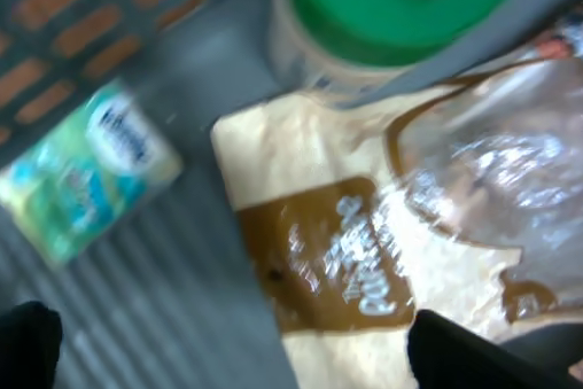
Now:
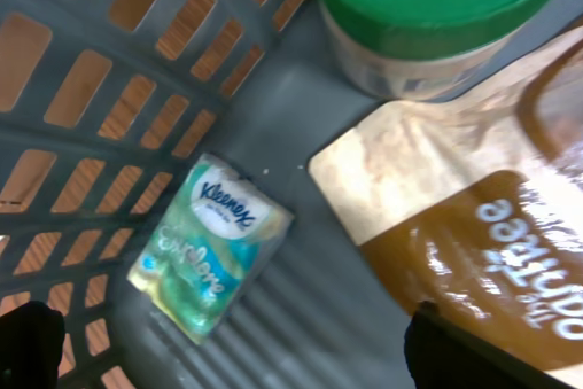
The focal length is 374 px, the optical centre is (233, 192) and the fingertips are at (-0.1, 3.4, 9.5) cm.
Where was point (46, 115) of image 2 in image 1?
out of view
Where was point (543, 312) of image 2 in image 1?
[354, 292]
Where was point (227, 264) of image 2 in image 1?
[110, 196]
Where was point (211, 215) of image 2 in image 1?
[106, 144]
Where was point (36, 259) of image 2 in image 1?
out of view
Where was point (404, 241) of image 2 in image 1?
[274, 215]
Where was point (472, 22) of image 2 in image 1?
[385, 45]
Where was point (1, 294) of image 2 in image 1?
out of view
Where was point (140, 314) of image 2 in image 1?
out of view
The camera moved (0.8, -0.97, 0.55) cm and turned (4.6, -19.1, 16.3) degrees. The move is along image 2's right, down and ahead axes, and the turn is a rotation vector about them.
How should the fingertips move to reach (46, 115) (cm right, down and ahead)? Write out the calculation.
In image 1: out of view, so can't triangulate
Depth by eye ≈ 10.6 cm
Right of the camera = (x − centre x) × depth ÷ focal length = (46 − 233) × 10.6 ÷ 374 = -5.3 cm
Down from the camera = (y − centre y) × depth ÷ focal length = (115 − 192) × 10.6 ÷ 374 = -2.2 cm
Offset = (right, down, depth) − fingertips = (-5.3, -2.2, 10.6) − (-0.1, 3.4, 9.5) = (-5.2, -5.6, 1.1) cm
Would closing now pinch that exact spot? no
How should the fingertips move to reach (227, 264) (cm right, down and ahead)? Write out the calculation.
In image 1: (110, 196)
Lens distortion: small
Without the rotation = (110, 196) rotated by (-4.6, 19.1, -16.3) degrees = (247, 241)
Parallax in y = 241 − 264 = -23 px
Pixels from centre = 241 − 192 = 49 px
Depth = (focal length × move down − pixels from centre × move ahead) ÷ parallax = (374 × (-0.97) − 49 × 0.55) ÷ (-23) = (-362.78 − 26.95) ÷ (-23) = -389.73 ÷ (-23) = 16.9 cm
Right of the camera = (x − centre x) × depth ÷ focal length = (227 − 233) × 16.9 ÷ 374 = -0.3 cm
Down from the camera = (y − centre y) × depth ÷ focal length = (264 − 192) × 16.9 ÷ 374 = 3.3 cm
Offset = (right, down, depth) − fingertips = (-0.3, 3.3, 16.9) − (-0.1, 3.4, 9.5) = (-0.2, -0.1, 7.4) cm
Would closing now pinch that exact spot? no
